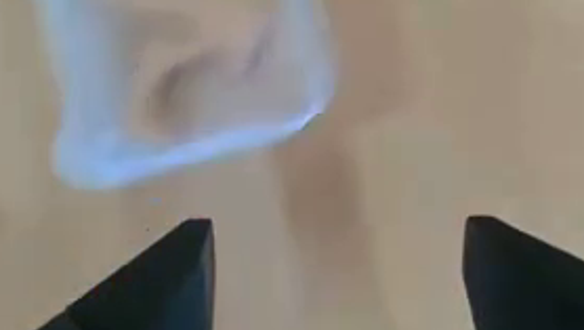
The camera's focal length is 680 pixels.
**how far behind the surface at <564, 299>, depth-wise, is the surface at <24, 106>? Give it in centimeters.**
34.4

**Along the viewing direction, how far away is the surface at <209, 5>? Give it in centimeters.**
38.8

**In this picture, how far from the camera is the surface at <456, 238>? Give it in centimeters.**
40.6

